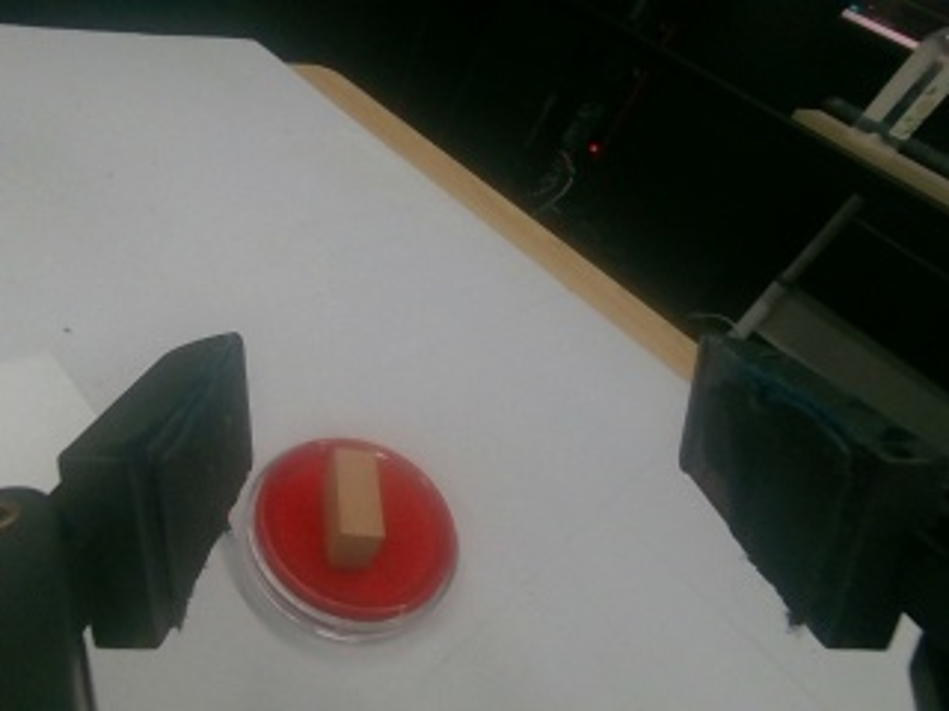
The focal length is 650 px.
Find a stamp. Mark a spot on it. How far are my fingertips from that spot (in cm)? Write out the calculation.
Where the fingertips would meet: at (468, 392), depth: about 11.2 cm
Stamp: at (354, 505), depth: about 21.3 cm
Ahead = object depth - fingertip depth = 21.3 - 11.2 = 10.1 cm
Right of the fingertips: about -2.9 cm
Down from the fingertips: about 4.3 cm
Total distance = sqrt(ahead^2 + right^2 + down^2) = sqrt(10.1^2 + (-2.9)^2 + 4.3^2) = 11.4 cm
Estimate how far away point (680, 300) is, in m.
1.735
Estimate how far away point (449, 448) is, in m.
0.300
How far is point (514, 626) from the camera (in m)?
0.243
